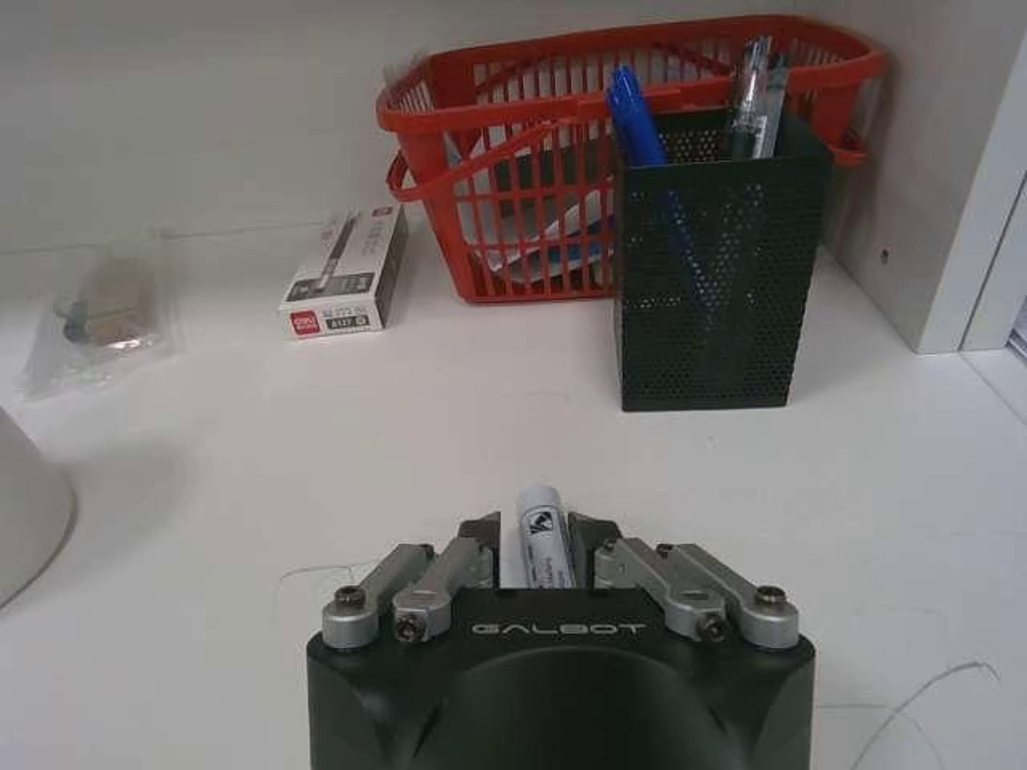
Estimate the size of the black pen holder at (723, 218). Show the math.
Actual span ≈ 12.8 cm
Opposite edges: (723, 111), (723, 408)
Apparent span = 408 - 111 = 297 px
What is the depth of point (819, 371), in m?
0.290
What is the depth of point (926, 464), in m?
0.237
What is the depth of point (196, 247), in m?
0.509
